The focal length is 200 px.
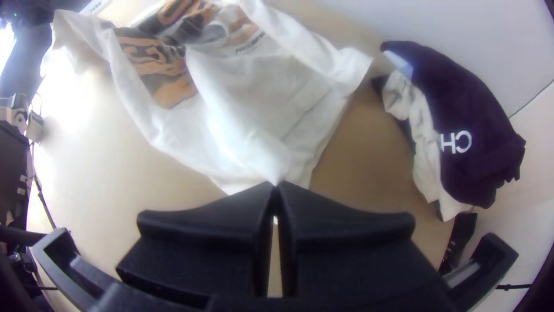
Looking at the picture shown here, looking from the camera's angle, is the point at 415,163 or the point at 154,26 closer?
the point at 415,163

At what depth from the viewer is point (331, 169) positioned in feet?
0.84

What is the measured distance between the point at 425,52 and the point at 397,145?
0.15 m

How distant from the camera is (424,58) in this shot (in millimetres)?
203

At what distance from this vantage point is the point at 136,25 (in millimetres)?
299

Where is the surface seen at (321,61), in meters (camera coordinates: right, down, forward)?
(0.064, -0.104, 0.273)

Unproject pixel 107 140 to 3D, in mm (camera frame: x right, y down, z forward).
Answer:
(-292, 13, 246)

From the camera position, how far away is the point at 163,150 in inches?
9.25

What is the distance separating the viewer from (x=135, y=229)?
0.20 m

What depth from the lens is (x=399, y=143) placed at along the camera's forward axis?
0.904 feet

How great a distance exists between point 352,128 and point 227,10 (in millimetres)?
304

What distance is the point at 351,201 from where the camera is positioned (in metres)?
0.24

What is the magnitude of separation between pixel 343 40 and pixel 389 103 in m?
0.16

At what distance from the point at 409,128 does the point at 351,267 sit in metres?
0.30

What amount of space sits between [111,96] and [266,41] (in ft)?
1.02

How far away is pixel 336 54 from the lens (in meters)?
0.27

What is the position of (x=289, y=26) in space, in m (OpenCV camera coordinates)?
(0.020, -0.169, 0.286)

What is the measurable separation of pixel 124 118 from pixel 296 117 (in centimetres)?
28.5

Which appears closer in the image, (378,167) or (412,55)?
(412,55)

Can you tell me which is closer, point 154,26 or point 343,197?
point 343,197

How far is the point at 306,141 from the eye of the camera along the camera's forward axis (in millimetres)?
245
